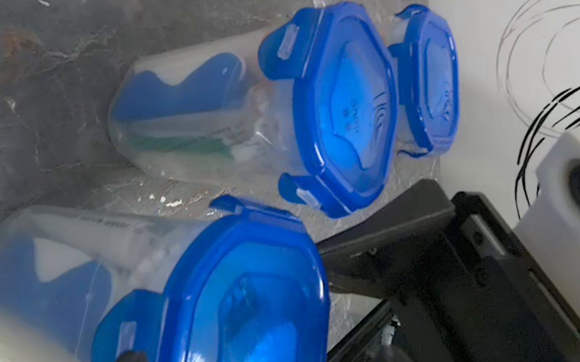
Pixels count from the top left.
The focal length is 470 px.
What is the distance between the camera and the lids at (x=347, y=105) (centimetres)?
19.6 centimetres
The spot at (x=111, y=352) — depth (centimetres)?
13.4 centimetres
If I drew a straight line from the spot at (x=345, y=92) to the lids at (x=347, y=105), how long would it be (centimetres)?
0.5 centimetres
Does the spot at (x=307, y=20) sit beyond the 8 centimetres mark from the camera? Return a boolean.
true
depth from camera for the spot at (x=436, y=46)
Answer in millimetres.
291 millimetres
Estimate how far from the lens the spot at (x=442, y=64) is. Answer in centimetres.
29.7 centimetres
